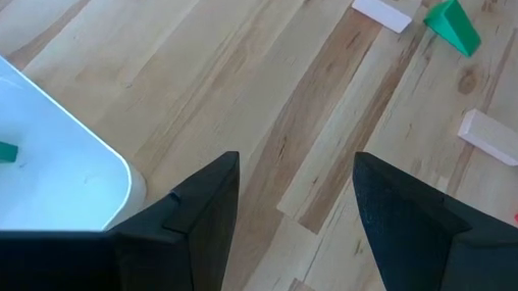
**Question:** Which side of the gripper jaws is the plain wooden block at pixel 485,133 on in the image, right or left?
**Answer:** right

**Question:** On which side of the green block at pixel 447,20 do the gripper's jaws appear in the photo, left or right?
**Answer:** left

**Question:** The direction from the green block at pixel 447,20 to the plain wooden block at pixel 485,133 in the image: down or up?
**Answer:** down

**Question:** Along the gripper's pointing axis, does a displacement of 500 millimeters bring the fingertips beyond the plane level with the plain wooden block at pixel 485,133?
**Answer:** yes

